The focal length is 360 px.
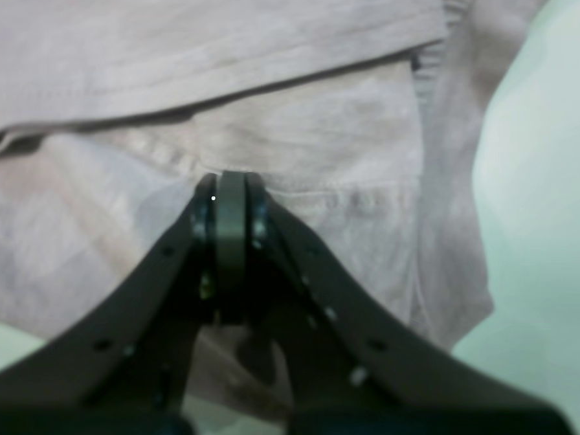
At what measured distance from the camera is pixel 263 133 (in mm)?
120

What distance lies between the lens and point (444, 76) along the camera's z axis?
12.7 centimetres

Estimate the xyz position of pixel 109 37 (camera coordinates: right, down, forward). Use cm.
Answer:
(-5.9, -5.9, 11.1)

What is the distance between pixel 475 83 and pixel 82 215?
14.1cm

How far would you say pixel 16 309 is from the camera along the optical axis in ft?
0.35

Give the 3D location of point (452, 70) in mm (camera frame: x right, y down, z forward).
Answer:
(55, -50, 127)

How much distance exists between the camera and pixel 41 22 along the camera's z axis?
0.11 meters

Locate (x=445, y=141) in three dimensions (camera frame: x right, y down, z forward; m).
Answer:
(0.053, -0.026, 0.127)

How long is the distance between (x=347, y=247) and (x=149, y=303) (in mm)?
73

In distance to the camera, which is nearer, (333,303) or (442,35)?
(333,303)

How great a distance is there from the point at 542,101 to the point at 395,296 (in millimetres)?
89

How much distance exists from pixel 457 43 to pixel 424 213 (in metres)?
0.06

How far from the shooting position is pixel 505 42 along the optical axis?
128 mm

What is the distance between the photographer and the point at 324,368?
0.07 meters

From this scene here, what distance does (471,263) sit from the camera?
0.432ft

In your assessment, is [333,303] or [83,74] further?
[83,74]

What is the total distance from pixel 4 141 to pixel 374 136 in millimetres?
122

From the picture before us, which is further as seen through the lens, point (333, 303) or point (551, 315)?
point (551, 315)

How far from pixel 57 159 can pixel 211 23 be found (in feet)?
0.22

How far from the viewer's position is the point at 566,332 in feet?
0.49

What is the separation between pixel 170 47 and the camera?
114mm
